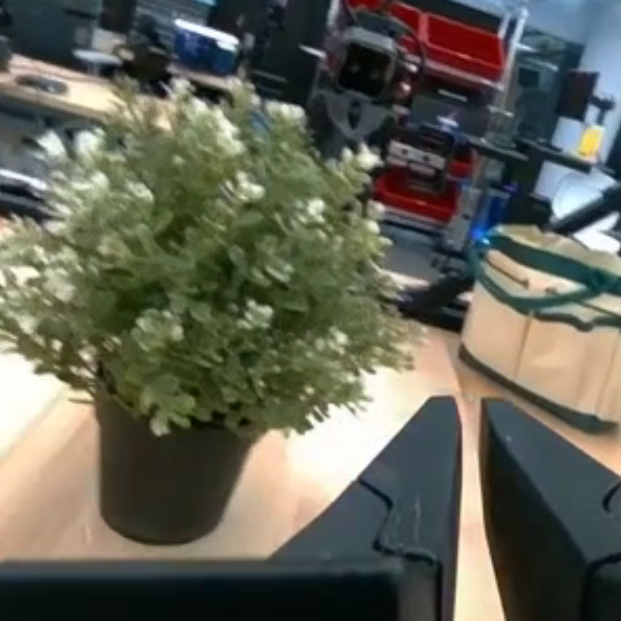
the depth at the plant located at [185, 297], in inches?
9.5 in from the camera.
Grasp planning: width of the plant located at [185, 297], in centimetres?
Somewhere near 15.5 cm.
